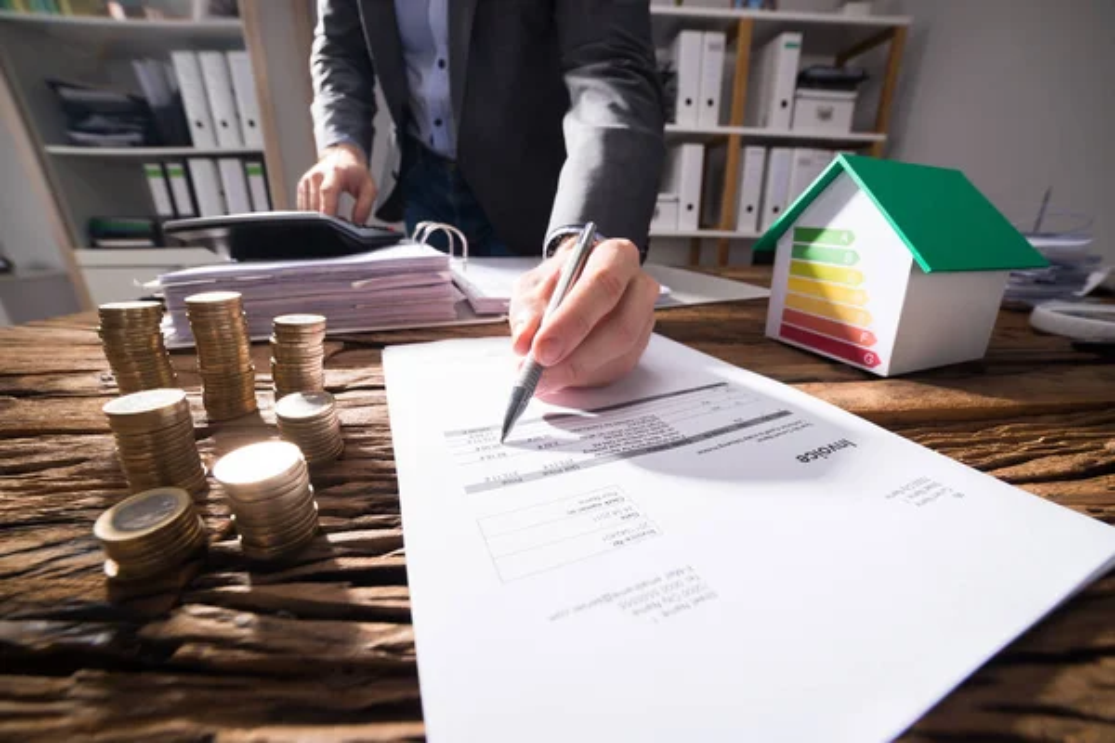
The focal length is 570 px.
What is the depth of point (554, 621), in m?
0.268
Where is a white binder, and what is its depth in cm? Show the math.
Position in the image: (194, 99)
Edge pixels: (181, 51), (207, 145)
Size in pixels = sqrt((207 - 181)**2 + (145 - 51)**2) = 98 px
Real size ~ 28.9 cm
Depth = focal length * real size / size in pixels = 570 * 28.9 / 98 = 168.1 cm
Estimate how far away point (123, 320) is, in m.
0.433
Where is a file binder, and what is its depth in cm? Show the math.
Position in the image: (220, 99)
Edge pixels: (210, 52), (233, 147)
Size in pixels = sqrt((233 - 210)**2 + (147 - 52)**2) = 98 px
Real size ~ 28.6 cm
Depth = focal length * real size / size in pixels = 570 * 28.6 / 98 = 166.3 cm
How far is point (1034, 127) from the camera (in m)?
1.379
